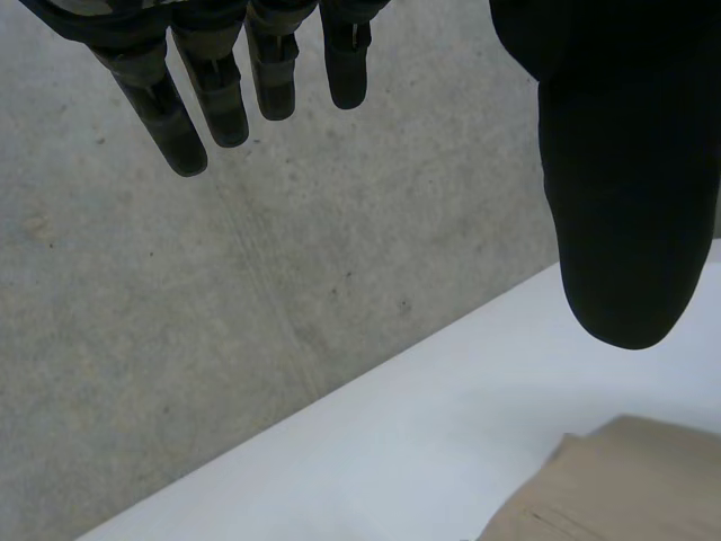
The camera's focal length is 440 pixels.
- Camera-to-pixel 211,329 range? Round it.
- about 67 centimeters
- How much further from the camera does pixel 406,246 appear to be than pixel 14,320? Round it.
- about 24 centimeters
- Could you estimate how far pixel 47,523 is from the camera? Round it.
- about 58 centimeters
- Can you tell how far pixel 179,427 is from the camera? Round it.
- about 65 centimeters
- How much distance separates the camera from pixel 302,480? Round it.
- about 50 centimeters
